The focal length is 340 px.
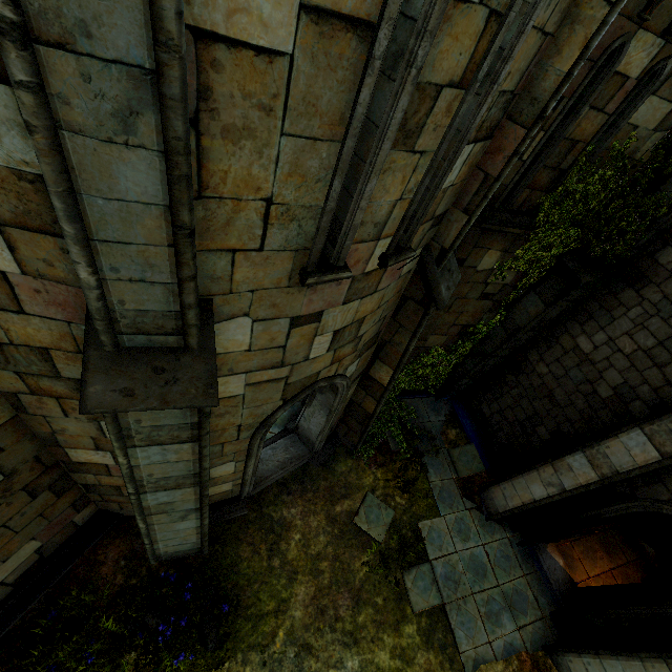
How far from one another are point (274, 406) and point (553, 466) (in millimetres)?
6346

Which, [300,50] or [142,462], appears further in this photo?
[142,462]

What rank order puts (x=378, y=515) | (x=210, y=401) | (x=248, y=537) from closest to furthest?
1. (x=210, y=401)
2. (x=248, y=537)
3. (x=378, y=515)

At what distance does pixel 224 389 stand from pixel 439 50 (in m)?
3.70

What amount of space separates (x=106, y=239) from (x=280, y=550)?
7334 mm

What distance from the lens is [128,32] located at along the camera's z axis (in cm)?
130

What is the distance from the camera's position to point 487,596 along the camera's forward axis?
7547mm

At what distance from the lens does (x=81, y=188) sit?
1.71 meters

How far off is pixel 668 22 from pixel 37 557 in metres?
12.1

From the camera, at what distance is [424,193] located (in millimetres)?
3311

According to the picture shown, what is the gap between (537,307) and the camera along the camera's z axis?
25.6 ft

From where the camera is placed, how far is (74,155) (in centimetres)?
159

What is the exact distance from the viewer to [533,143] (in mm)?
5352

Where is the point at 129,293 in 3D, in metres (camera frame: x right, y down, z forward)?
(-1.42, -0.29, 2.30)

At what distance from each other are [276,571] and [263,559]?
370 millimetres

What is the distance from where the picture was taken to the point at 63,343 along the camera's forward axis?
9.95 feet

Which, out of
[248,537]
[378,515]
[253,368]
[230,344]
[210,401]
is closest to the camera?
[210,401]

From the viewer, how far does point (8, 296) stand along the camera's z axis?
263 cm

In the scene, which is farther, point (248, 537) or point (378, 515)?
point (378, 515)

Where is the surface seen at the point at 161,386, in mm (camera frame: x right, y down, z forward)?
(-1477, 430, 2838)

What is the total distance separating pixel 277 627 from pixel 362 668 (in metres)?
1.79

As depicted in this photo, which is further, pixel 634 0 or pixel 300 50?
pixel 634 0

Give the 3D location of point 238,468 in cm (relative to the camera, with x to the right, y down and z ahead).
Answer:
(-176, 241, 609)
